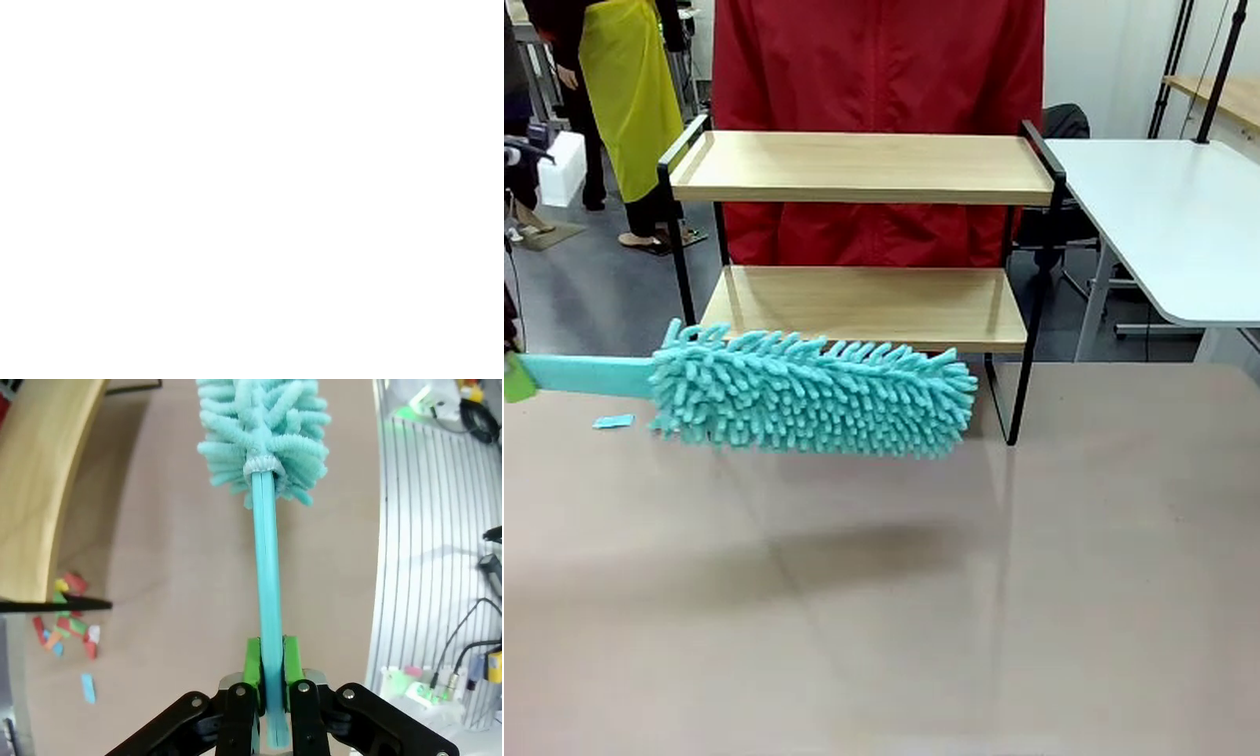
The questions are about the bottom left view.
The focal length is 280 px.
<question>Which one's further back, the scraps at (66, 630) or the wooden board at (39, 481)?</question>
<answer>The scraps</answer>
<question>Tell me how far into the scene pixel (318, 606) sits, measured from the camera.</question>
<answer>Approx. 39.7 cm</answer>
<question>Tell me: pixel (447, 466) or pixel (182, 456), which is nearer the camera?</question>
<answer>Pixel (182, 456)</answer>
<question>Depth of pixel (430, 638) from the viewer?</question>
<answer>Approx. 52.1 cm</answer>
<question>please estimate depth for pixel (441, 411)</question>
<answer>Approx. 53.8 cm</answer>
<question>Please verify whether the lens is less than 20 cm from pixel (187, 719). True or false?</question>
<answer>True</answer>
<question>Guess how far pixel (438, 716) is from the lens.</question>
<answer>Approx. 38.8 cm</answer>
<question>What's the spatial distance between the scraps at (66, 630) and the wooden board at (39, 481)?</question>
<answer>Approx. 25.5 cm</answer>
